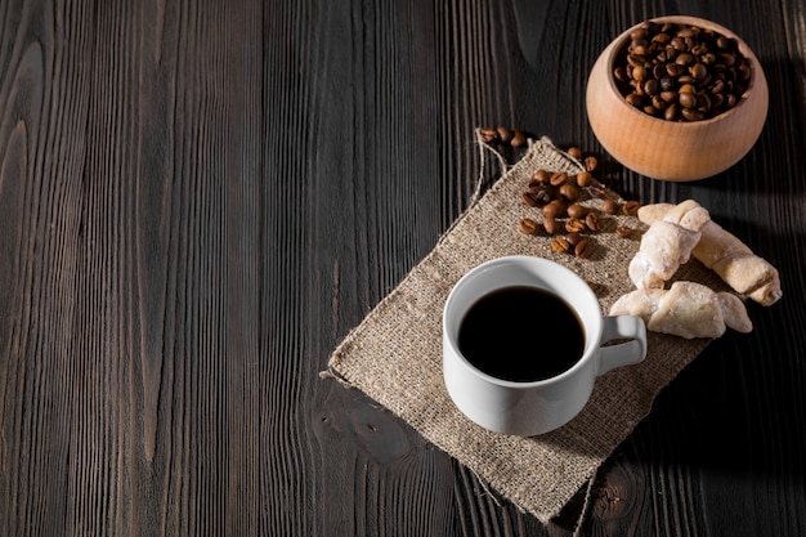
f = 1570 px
Can you estimate how wide the wooden bowl actually is? Answer: ~9.5 cm.
What's the cup rim seen at <528, 260>'s width? Answer: ~7.7 cm.
What does the burlap cloth measure across? Answer: ~15.1 cm.
